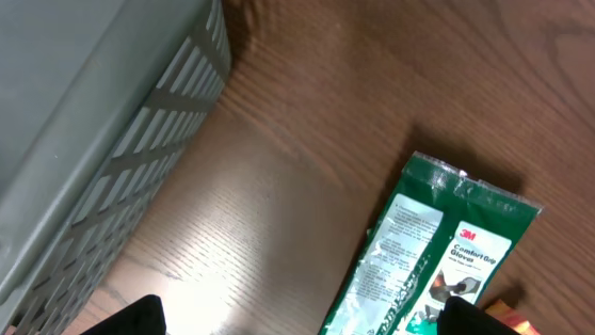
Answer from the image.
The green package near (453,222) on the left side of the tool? No
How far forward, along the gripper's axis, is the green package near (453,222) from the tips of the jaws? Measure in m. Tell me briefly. About 0.224 m, forward only.
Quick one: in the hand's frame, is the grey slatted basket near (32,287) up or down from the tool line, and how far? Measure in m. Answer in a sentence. The gripper should go 0.041 m down.
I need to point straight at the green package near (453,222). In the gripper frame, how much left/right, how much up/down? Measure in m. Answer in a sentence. It's 0.153 m right and 0.105 m down.
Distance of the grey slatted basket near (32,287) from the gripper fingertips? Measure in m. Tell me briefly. Approximately 0.145 m.
